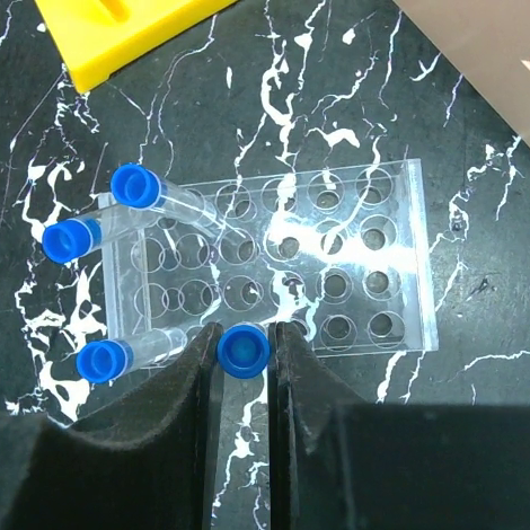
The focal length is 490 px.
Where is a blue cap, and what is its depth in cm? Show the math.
Pixel: (243, 346)
Endpoints: (243, 324), (243, 378)
Size in pixels = 378 - 324 = 54 px
Actual size: about 1.4 cm
Depth = focal length * actual size / size in pixels = 490 * 1.4 / 54 = 12.7 cm
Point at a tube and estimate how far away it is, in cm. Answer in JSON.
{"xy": [109, 358], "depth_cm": 15.3}
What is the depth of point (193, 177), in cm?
23.5
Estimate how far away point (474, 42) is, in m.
0.196
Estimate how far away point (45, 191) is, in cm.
24.4
